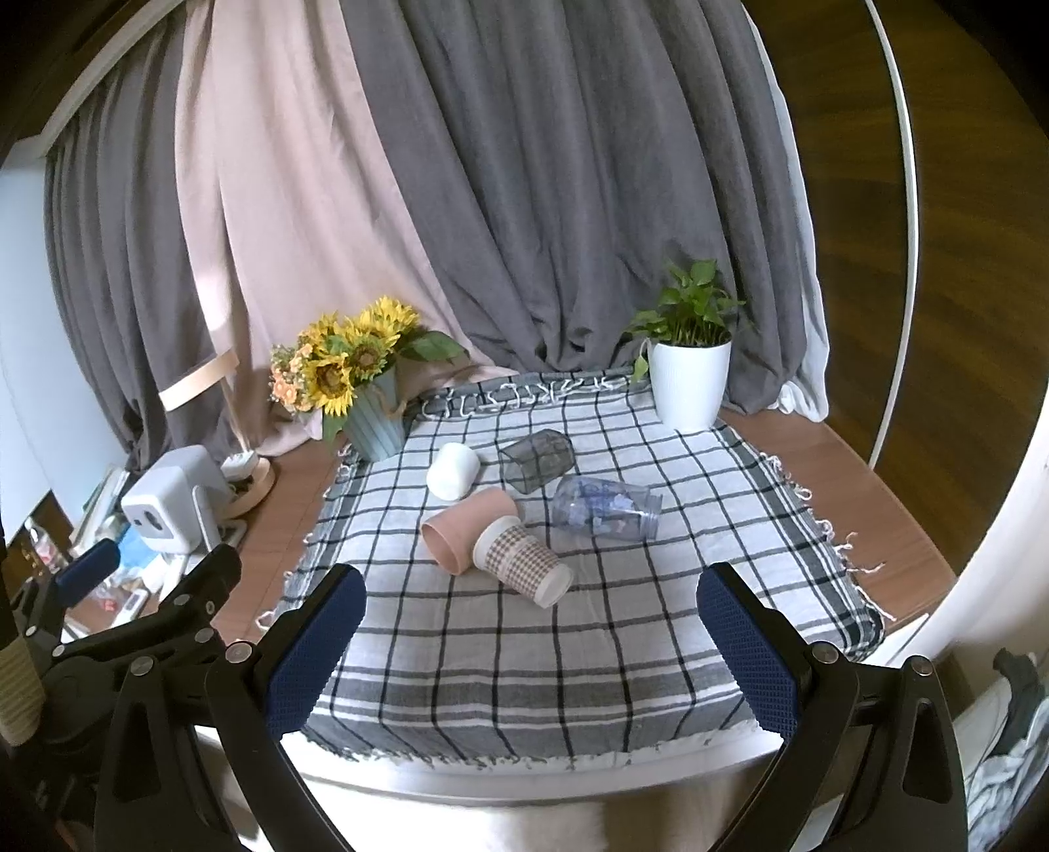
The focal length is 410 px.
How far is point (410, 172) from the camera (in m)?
0.562
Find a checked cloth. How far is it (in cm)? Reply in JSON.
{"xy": [453, 666], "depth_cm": 35.6}
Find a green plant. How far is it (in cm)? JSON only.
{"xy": [693, 312], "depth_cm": 53.5}
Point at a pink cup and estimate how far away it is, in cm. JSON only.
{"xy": [453, 531], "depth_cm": 43.2}
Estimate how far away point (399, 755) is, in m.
0.387
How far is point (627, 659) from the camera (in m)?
0.337
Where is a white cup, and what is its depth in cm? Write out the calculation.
Location: (453, 471)
Endpoints: (438, 498), (467, 446)
Apparent size = sqrt((467 - 438)^2 + (498 - 446)^2) = 60 px
Real size: about 8.4 cm
Distance = focal length * real size / apparent size = 410 * 8.4 / 60 = 57.4 cm
